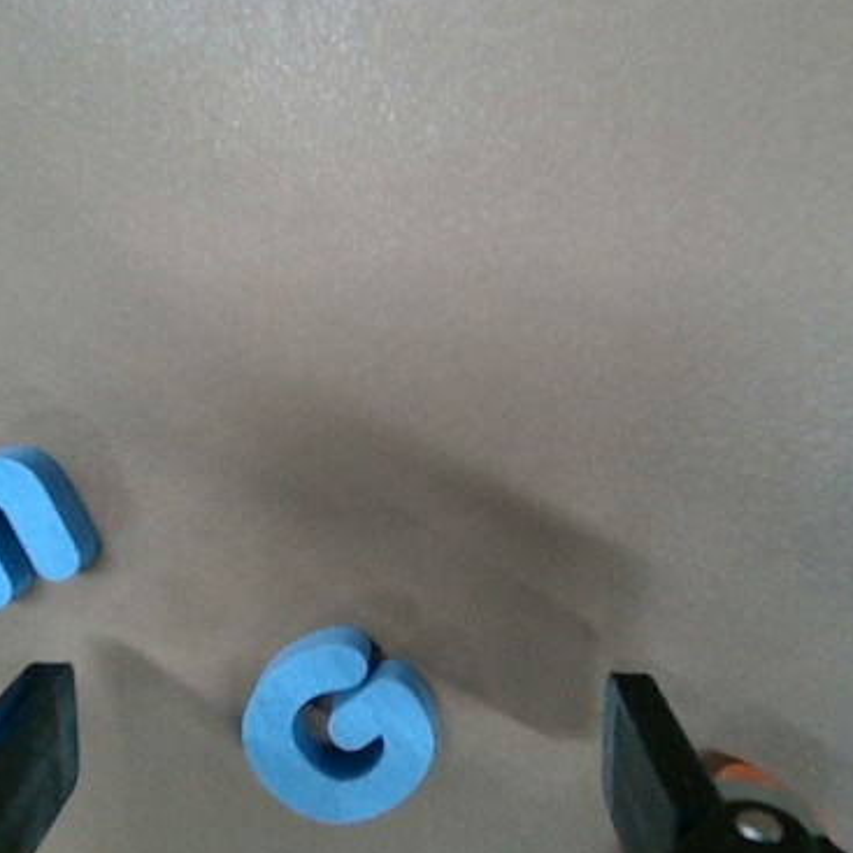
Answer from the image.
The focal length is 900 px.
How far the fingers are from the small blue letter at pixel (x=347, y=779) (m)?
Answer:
roughly 0.014m
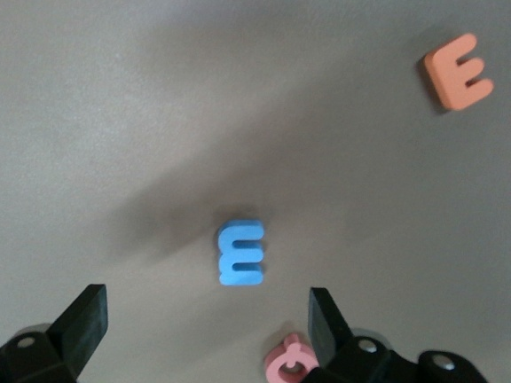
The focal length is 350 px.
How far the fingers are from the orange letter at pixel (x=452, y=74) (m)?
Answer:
roughly 0.159m
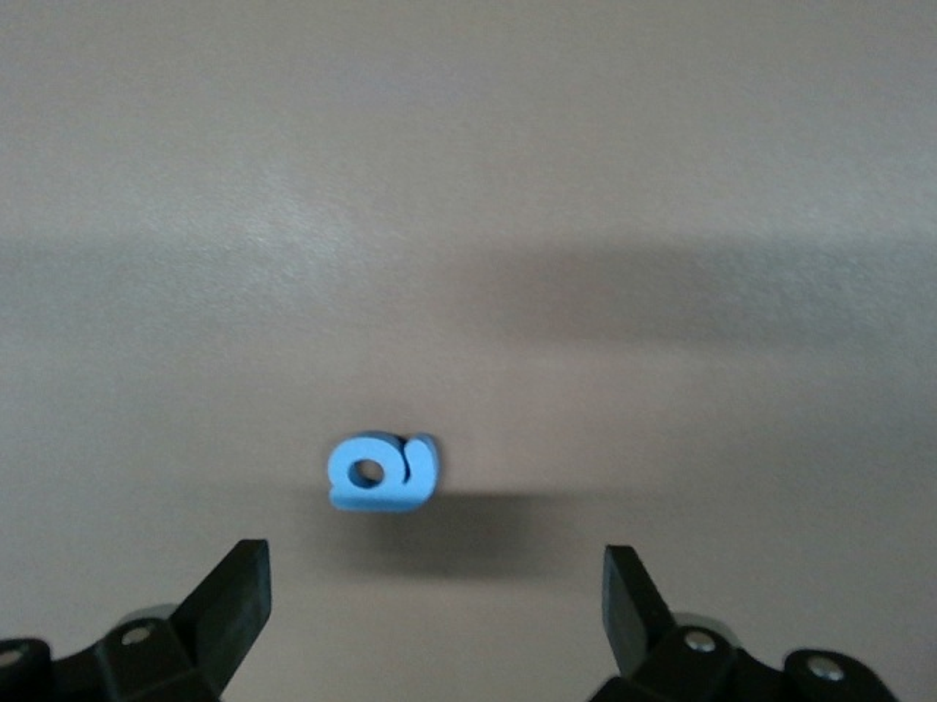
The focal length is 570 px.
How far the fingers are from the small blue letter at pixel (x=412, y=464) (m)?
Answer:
roughly 0.033m
